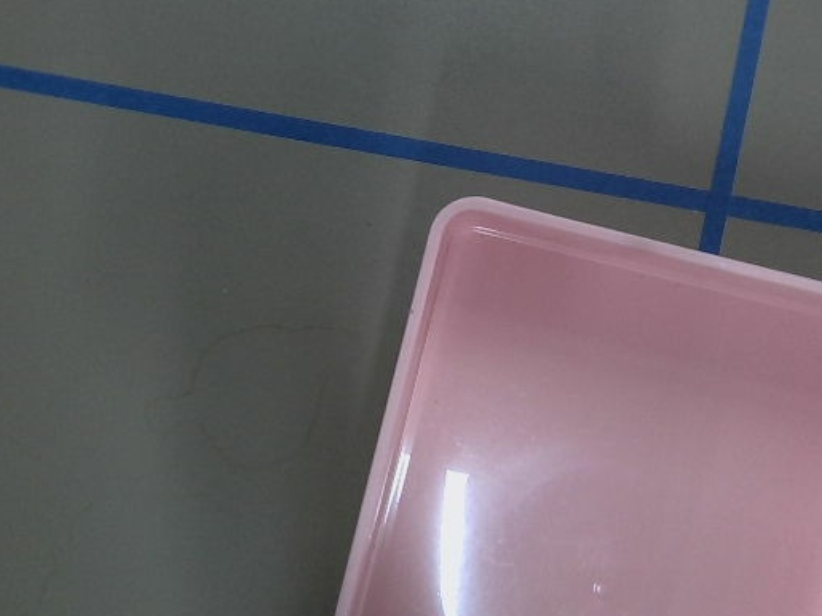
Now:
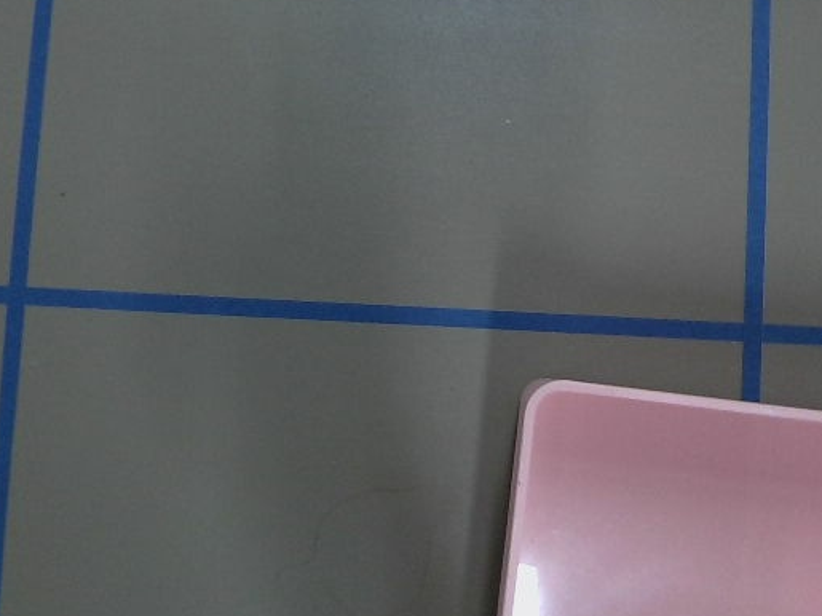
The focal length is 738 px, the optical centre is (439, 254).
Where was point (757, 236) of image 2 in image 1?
[742, 93]
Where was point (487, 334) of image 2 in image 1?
[415, 167]
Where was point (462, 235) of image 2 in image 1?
[402, 47]
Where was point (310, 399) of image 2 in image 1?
[206, 215]
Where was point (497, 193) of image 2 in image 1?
[449, 3]
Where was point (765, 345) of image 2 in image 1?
[730, 219]
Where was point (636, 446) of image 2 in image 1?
[566, 311]
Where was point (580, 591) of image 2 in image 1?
[481, 459]
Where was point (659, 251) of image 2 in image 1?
[628, 95]
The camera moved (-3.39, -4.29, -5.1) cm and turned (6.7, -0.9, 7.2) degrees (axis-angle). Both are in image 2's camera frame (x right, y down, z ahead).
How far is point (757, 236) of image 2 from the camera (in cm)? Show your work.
Same point in image 1: (742, 93)
Lens distortion: small
With the camera's turn undone = (742, 93) rotated by (-6.7, 0.9, -7.2) degrees = (732, 144)
Disparity in y = 144 - 236 = -92 px
Pixels from centre = 144 - 254 = -110 px
Depth = (focal length * move down - pixels from centre * move ahead) / disparity = (738 * (-4.29) - (-110) * (-5.1)) / (-92) = (-3166.02 - 561) / (-92) = -3727.02 / (-92) = 40.5 cm
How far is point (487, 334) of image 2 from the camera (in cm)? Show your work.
Same point in image 1: (415, 167)
Lens distortion: small
With the camera's turn undone = (415, 167) rotated by (-6.7, 0.9, -7.2) degrees = (421, 256)
Disparity in y = 256 - 334 = -78 px
Pixels from centre = 256 - 254 = 2 px
Depth = (focal length * move down - pixels from centre * move ahead) / disparity = (738 * (-4.29) - 2 * (-5.1)) / (-78) = (-3166.02 - (-10.2)) / (-78) = -3155.82 / (-78) = 40.5 cm
